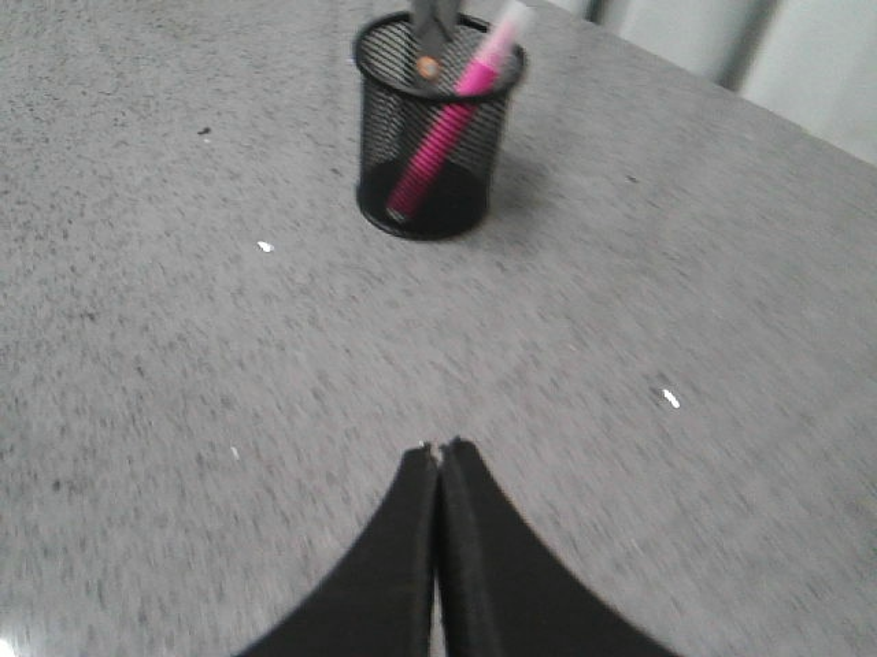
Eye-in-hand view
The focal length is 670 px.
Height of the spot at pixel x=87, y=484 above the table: 0 mm
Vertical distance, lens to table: 265 mm
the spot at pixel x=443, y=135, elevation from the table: 70 mm
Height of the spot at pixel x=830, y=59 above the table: 56 mm
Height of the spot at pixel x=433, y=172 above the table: 46 mm
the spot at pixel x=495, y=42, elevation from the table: 102 mm
